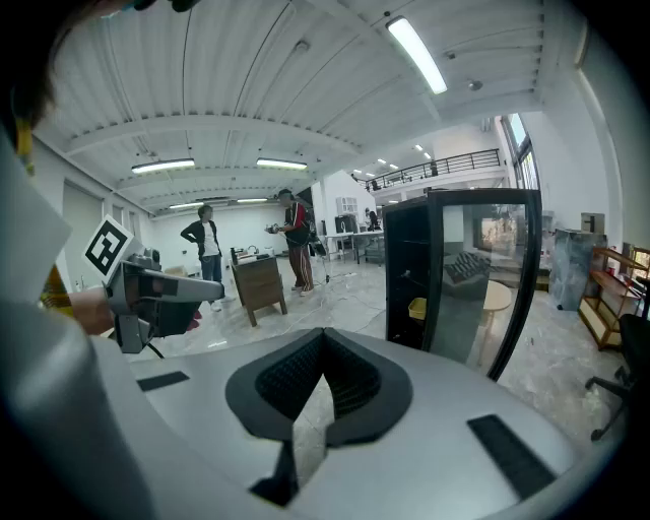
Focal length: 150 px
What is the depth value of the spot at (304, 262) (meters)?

2.34 m

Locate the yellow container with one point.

(415, 308)

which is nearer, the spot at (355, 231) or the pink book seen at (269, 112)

The camera can't see the pink book from here.

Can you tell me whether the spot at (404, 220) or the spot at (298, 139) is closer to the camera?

the spot at (404, 220)

